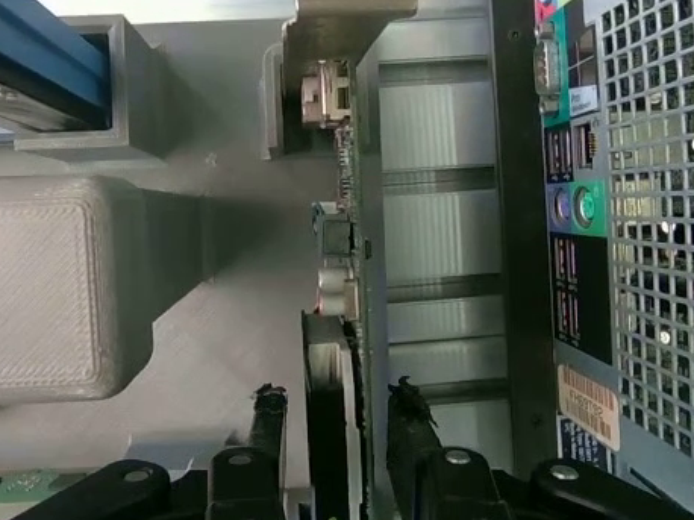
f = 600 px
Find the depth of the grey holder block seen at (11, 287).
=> 7.0 cm
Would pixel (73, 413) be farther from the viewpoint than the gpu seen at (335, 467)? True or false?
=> true
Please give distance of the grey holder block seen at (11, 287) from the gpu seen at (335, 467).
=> 9.4 cm
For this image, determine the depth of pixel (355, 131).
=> 13.2 cm
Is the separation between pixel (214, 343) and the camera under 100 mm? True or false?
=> false
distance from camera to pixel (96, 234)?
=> 7.1 cm
